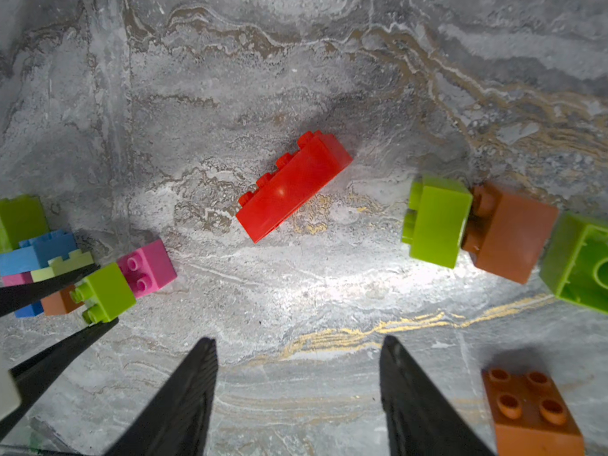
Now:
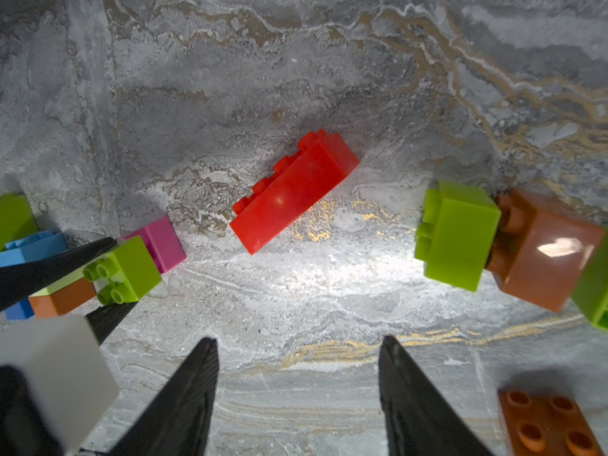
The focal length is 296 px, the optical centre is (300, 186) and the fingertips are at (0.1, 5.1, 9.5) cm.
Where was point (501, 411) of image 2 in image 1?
[484, 390]
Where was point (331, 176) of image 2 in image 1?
[327, 170]
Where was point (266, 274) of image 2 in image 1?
[268, 266]
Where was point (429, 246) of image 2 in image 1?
[412, 230]
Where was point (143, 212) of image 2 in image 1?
[153, 211]
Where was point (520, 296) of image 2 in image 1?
[491, 270]
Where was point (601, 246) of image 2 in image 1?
[558, 226]
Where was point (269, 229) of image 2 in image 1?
[271, 220]
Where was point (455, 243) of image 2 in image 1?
[434, 225]
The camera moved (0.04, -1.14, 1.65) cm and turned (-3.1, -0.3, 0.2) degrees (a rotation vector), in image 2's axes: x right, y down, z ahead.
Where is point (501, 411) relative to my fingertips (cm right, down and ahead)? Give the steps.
Match in image 1: (484, 390)
Lens distortion: small
Without the rotation = (484, 390) rotated by (3.1, 0.3, -0.2) degrees = (480, 367)
Disparity in y = 367 - 411 = -44 px
Pixels from centre = 367 - 186 = 181 px
Depth = (focal length * move down - pixels from centre * move ahead) / disparity = (296 * (-1.14) - 181 * 1.65) / (-44) = (-337.44 - 298.65) / (-44) = -636.09 / (-44) = 14.5 cm
Right of the camera: about 9.9 cm
Down from the camera: about 10.3 cm
Offset = (right, down, depth) - fingertips = (9.9, 10.3, 14.5) - (0.1, 5.1, 9.5) = (9.8, 5.2, 5.0) cm
Between the fingers? no
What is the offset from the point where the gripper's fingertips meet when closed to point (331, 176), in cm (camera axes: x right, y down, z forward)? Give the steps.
Match in image 1: (327, 170)
Lens distortion: small
Without the rotation = (327, 170) rotated by (3.1, 0.3, -0.2) degrees = (329, 154)
Disparity in y = 154 - 176 = -22 px
Pixels from centre = 154 - 186 = -32 px
Depth = (focal length * move down - pixels from centre * move ahead) / disparity = (296 * (-1.14) - (-32) * 1.65) / (-22) = (-337.44 - (-52.8)) / (-22) = -284.64 / (-22) = 12.9 cm
Right of the camera = (x - centre x) * depth / focal length = (331 - 300) * 12.9 / 296 = 1.4 cm
Down from the camera = (y - centre y) * depth / focal length = (176 - 186) * 12.9 / 296 = -0.4 cm
Offset = (right, down, depth) - fingertips = (1.4, -0.4, 12.9) - (0.1, 5.1, 9.5) = (1.3, -5.5, 3.4) cm
Between the fingers? no
